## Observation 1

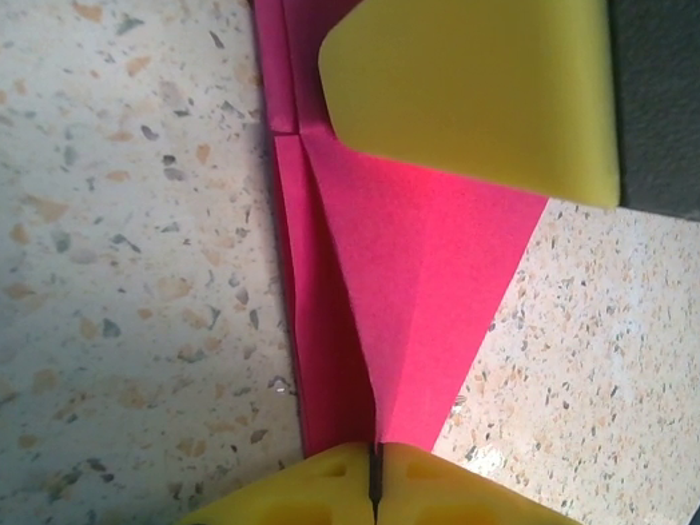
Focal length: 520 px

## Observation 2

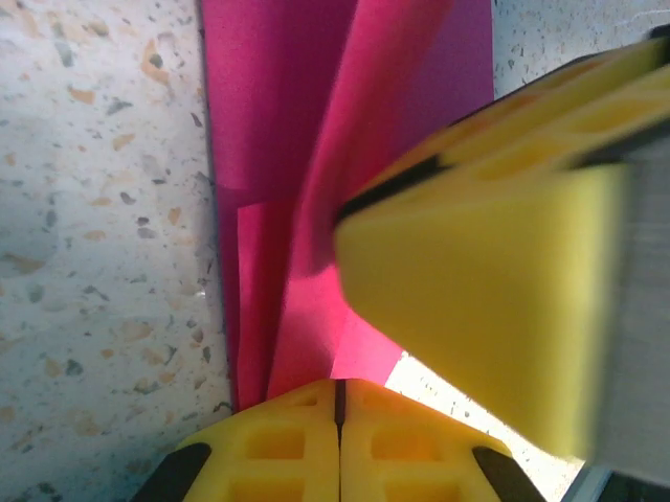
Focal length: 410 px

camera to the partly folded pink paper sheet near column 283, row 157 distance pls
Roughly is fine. 3 inches
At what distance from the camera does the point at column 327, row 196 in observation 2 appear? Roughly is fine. 3 inches
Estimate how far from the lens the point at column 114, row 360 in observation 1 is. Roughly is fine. 3 inches
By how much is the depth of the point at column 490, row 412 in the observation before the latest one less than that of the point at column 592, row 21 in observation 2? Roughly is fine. 3 inches
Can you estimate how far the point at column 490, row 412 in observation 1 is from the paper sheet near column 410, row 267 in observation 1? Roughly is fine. 2 inches
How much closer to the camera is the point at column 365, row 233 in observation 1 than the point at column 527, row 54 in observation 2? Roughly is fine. 2 inches
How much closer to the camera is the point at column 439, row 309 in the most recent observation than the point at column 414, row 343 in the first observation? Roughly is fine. 2 inches
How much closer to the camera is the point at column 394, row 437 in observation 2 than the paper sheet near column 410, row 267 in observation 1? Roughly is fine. 1 inch
